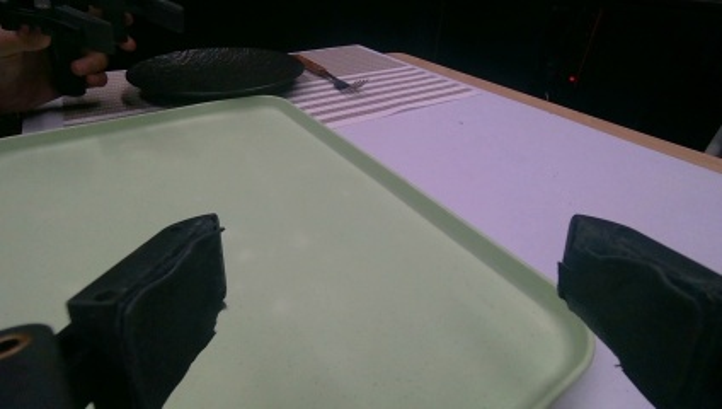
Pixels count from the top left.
distance camera point 288,358
Approx. 16.0 cm
distance camera point 455,108
Approx. 43.6 cm
distance camera point 542,227
Approx. 24.9 cm
distance camera point 167,19
Approx. 36.2 cm
distance camera point 658,377
Approx. 6.5 cm
distance camera point 55,319
Approx. 17.3 cm
